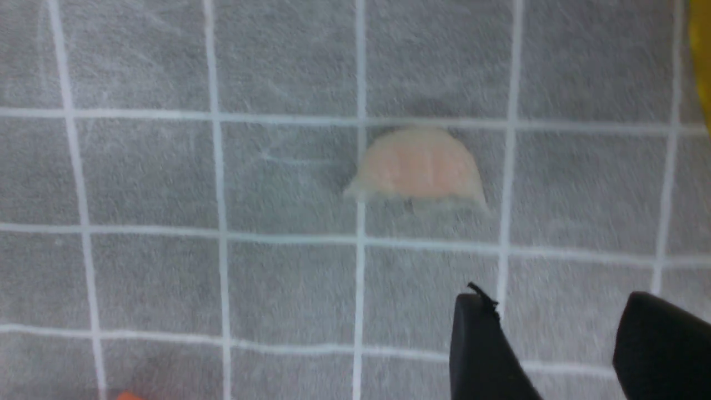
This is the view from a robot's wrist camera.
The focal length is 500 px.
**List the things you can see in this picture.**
A dumpling-like item, a gridded surface, black gripper fingers, a yellow edge, an orange bit

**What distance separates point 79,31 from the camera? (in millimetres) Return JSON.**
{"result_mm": 157}

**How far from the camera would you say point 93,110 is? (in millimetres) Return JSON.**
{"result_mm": 162}

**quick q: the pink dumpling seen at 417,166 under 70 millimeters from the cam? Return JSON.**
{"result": false}

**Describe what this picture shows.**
A small, pale pinkish dumpling-like item rests on a grey surface with a white grid, with black gripper fingers reaching in from the bottom right.

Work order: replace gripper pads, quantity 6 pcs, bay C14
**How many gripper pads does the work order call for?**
6 pcs

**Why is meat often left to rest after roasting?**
Resting lets the juices settle back through the meat, so less is lost when it is carved.

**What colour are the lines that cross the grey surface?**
The lines on the grey surface are white.

